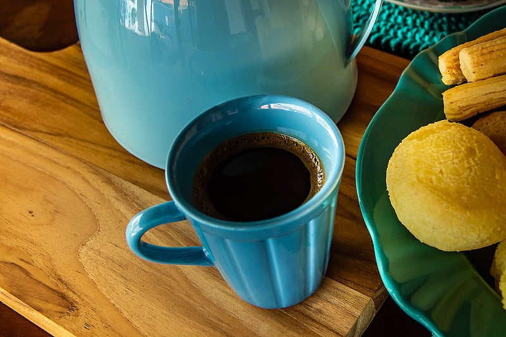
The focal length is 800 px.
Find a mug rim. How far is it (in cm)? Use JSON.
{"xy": [276, 220], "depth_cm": 33.4}
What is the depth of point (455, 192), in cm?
36.6
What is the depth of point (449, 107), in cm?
42.5
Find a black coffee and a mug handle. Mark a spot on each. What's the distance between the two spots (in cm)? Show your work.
Black coffee: at (256, 177), depth ≈ 38.9 cm
Mug handle: at (161, 251), depth ≈ 38.3 cm
Difference across the image ≈ 5.8 cm
Depth difference = 38.9 - 38.3 = 0.6 cm
Total distance = sqrt(difference across the image^2 + depth difference^2) = sqrt(5.8^2 + 0.6^2) = 5.8 cm
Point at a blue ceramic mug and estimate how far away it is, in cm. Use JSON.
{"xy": [257, 243], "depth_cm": 34.4}
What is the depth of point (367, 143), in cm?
42.7
